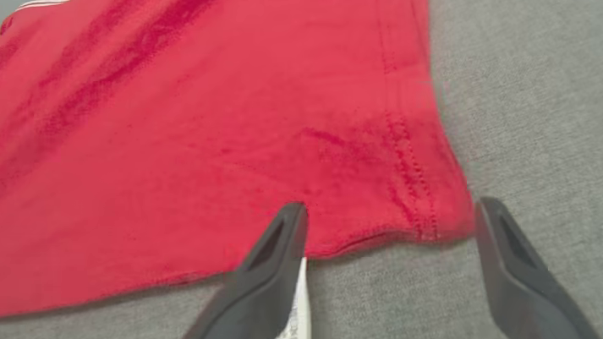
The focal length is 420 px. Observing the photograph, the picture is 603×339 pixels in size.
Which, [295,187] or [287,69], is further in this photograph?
[287,69]

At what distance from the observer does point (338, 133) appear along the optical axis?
15.7cm

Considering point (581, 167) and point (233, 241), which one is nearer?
point (581, 167)

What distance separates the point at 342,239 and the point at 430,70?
77 mm

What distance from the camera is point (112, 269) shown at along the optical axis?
18.4cm

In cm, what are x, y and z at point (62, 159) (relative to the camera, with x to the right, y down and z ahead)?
(-11.5, -0.5, 22.8)

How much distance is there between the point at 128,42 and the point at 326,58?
12.2 cm

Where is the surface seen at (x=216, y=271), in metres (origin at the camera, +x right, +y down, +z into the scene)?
(-0.030, 0.037, 0.160)

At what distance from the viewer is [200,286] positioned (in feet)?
0.549

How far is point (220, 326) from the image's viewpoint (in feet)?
0.244

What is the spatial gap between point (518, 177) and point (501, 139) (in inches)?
0.62

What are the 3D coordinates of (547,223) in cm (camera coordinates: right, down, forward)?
(7.5, 1.7, 11.7)

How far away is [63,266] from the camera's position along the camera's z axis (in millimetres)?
196

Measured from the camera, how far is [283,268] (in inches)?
3.43

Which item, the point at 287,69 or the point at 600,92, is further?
the point at 287,69

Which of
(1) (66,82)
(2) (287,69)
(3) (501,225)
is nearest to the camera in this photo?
(3) (501,225)

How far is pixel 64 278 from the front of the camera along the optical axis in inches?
7.65

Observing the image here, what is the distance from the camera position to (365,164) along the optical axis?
15.1 centimetres

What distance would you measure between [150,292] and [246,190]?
0.055 m

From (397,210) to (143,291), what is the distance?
0.107 meters

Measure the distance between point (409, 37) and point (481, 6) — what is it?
0.035 metres

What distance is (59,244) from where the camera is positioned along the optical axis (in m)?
0.202

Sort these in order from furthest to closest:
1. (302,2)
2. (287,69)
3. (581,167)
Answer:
(302,2)
(287,69)
(581,167)
